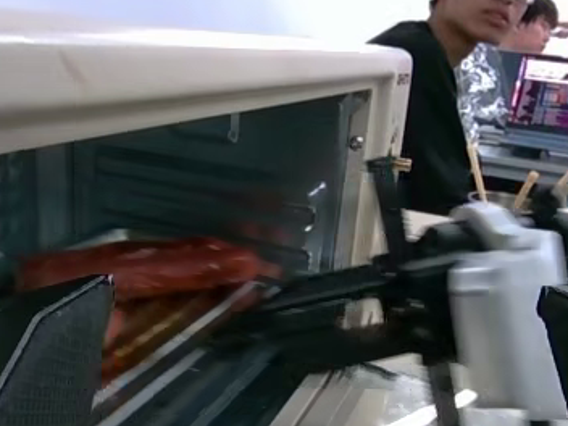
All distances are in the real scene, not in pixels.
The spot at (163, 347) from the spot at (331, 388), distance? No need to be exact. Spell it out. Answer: four inches
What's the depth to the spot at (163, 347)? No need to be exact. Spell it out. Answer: eleven inches
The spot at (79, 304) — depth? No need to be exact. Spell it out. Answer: four inches
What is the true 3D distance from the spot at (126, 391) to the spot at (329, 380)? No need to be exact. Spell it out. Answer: five inches
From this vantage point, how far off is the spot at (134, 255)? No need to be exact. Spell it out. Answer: twelve inches
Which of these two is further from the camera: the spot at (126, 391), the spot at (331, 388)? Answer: the spot at (331, 388)
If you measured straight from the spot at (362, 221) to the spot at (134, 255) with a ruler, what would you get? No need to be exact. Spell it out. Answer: five inches
